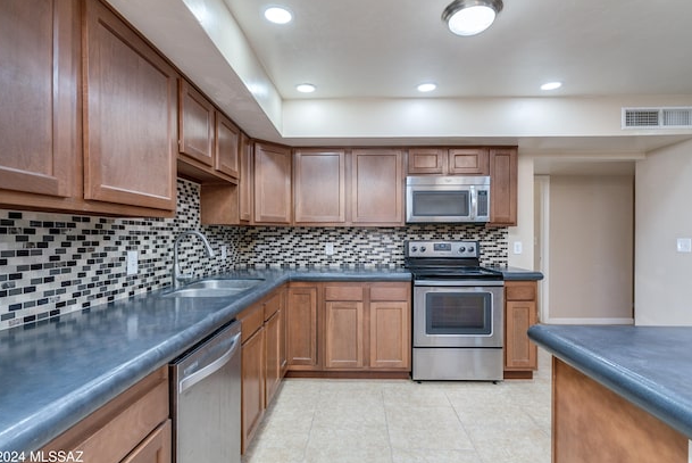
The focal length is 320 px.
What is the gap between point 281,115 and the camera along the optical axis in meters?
2.75

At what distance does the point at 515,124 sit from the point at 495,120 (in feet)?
0.55

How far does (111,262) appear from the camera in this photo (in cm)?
158

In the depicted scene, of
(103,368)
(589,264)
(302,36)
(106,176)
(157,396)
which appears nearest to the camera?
(103,368)

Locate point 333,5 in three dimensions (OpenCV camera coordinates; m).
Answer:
(-0.06, -1.16, 1.65)

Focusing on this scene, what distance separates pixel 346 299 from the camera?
106 inches

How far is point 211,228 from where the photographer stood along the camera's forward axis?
8.69ft

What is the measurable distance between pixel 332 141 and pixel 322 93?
16.0 inches

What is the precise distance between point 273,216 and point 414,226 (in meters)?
1.40

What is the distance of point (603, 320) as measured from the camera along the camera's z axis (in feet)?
14.3

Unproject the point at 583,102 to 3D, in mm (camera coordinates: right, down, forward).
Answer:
(2016, -1088, 2706)

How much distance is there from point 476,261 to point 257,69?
2.54m

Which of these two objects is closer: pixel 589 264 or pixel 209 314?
pixel 209 314

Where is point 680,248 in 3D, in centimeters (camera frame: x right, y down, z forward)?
(303, 16, 287)

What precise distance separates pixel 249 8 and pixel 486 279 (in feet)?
8.20

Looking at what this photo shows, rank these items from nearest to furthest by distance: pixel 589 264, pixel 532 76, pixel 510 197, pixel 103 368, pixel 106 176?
1. pixel 103 368
2. pixel 106 176
3. pixel 532 76
4. pixel 510 197
5. pixel 589 264

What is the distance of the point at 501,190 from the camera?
9.75 ft

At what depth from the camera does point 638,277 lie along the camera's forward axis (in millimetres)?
3326

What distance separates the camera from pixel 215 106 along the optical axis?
2.07 m

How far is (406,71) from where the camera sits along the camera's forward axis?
7.60 feet

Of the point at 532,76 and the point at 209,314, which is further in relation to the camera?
the point at 532,76

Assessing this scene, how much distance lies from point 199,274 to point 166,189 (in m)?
1.09

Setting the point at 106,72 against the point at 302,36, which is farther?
the point at 302,36
